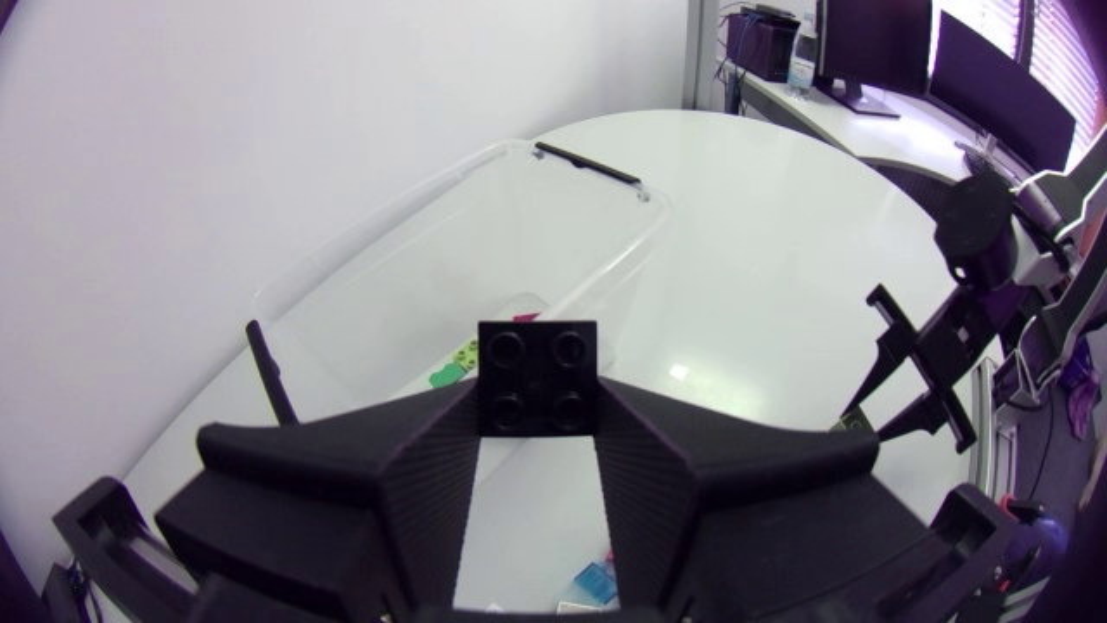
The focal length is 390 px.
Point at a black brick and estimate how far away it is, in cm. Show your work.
Position in the image: (538, 376)
Endpoints: (478, 378), (597, 378)
Apparent span = 597 − 478 = 119 px
Physical span ≈ 3.0 cm
Distance from the camera = focal length × physical span ÷ apparent span = 390 × 3.0 ÷ 119 = 9.8 cm
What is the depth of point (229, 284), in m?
0.399
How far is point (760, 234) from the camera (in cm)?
49.2
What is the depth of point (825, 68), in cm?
78.7
